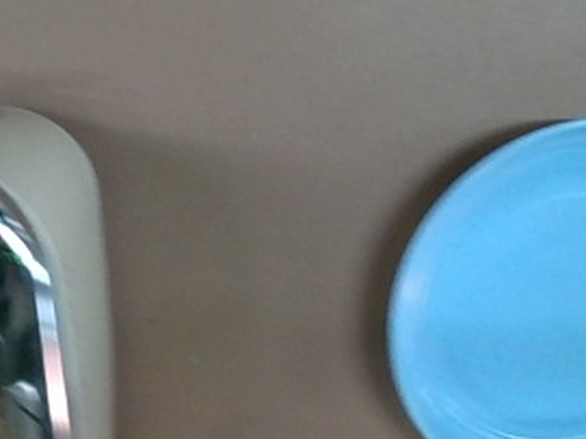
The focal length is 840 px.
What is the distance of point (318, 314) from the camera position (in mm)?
432

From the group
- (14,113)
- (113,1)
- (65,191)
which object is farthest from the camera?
(113,1)

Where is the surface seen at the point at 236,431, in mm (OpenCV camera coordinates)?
(-30, 112, 438)

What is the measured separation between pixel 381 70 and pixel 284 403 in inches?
6.90

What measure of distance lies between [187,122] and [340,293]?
116mm

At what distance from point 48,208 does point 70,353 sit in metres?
0.05

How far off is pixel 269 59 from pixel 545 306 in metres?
0.19

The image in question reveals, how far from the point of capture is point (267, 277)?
424 mm

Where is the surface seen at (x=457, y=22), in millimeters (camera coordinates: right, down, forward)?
(75, -92, 414)

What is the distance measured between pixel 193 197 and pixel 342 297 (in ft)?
0.30

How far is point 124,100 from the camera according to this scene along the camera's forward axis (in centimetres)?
39.4

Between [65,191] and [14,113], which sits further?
[14,113]

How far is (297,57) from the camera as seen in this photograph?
40.4 centimetres

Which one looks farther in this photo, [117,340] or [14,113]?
[117,340]

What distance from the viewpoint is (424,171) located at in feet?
1.40

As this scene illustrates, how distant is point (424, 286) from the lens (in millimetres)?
423

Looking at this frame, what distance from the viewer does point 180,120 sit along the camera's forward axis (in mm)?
400

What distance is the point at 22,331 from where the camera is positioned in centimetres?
22.8

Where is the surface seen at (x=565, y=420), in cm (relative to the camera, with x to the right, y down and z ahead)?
(14.2, 10.7, 45.9)

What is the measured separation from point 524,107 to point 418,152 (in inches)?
2.17

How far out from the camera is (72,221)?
0.29 meters

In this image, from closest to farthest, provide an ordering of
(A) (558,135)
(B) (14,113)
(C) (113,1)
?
1. (B) (14,113)
2. (C) (113,1)
3. (A) (558,135)

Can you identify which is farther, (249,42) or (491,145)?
(491,145)
